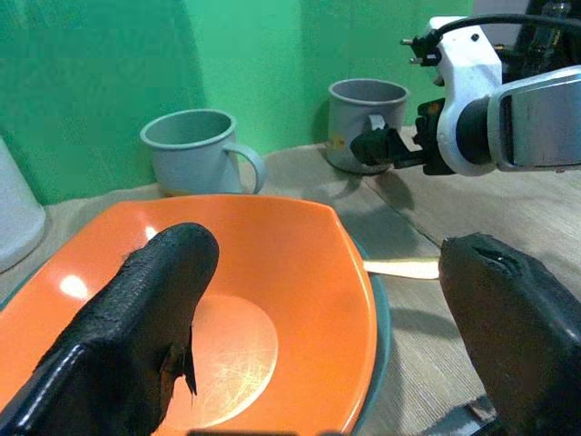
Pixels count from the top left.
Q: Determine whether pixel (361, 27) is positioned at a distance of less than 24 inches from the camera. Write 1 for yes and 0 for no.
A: 1
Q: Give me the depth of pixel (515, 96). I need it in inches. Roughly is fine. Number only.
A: 8
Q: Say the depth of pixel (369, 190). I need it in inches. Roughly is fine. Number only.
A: 15
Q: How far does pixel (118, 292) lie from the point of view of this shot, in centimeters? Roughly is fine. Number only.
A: 6
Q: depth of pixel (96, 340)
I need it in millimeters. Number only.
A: 57
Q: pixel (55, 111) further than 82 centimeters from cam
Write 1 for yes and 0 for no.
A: 0
